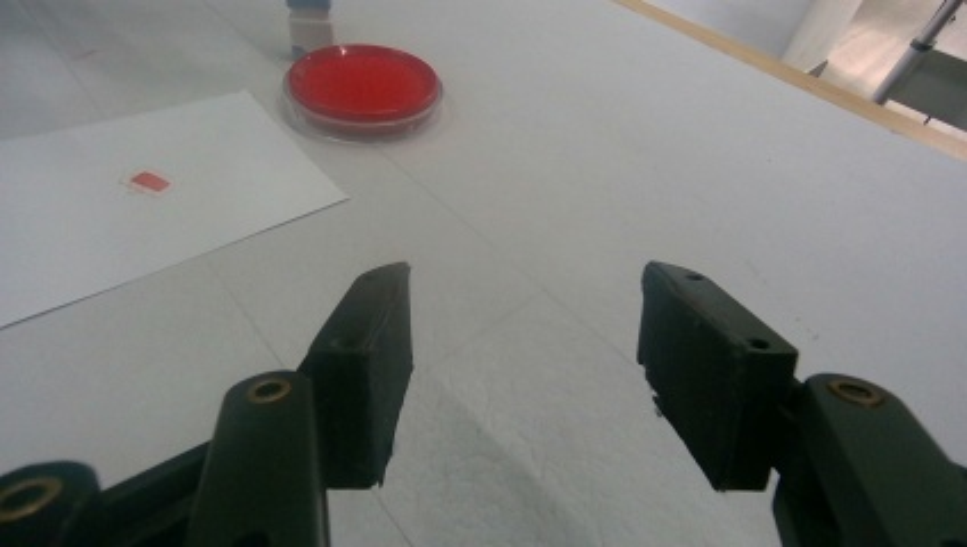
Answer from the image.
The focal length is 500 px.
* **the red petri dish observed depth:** 25.0 centimeters
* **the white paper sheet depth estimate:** 18.8 centimeters
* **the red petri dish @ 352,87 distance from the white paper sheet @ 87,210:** 12.6 centimeters
